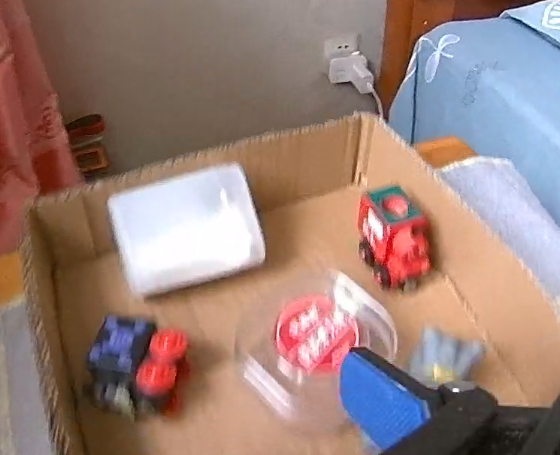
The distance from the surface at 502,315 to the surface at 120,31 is 34 inches.
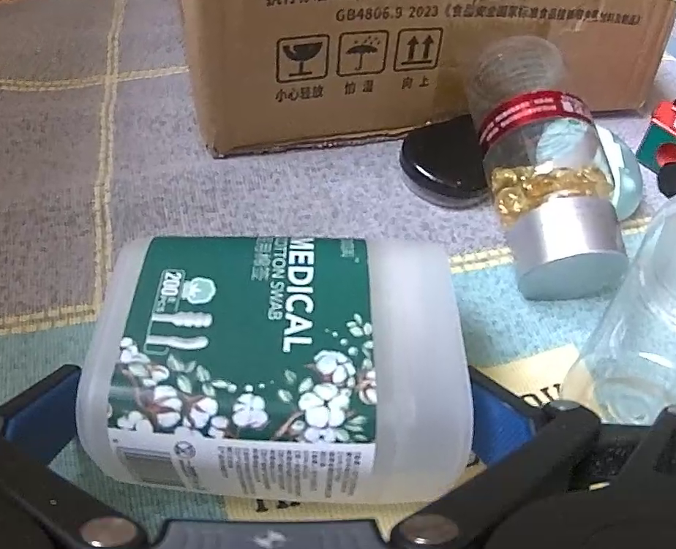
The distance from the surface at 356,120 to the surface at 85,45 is 7 inches.
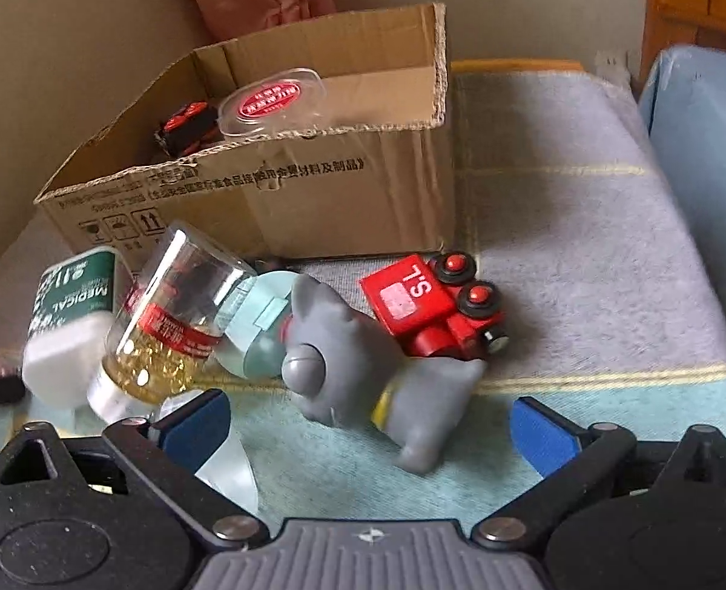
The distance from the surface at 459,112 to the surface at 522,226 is 6 inches.
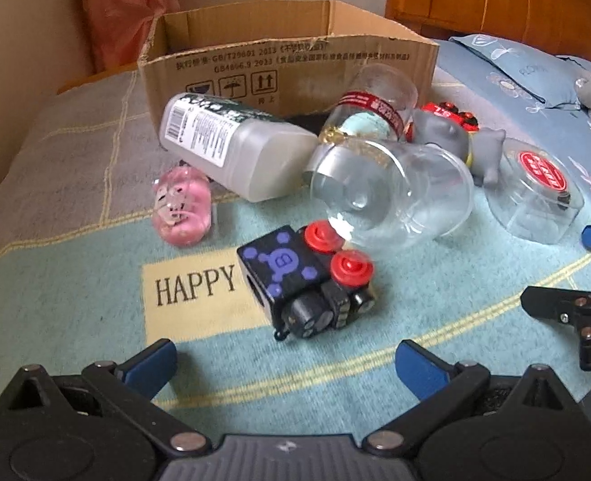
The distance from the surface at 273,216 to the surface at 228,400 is 4 inches.
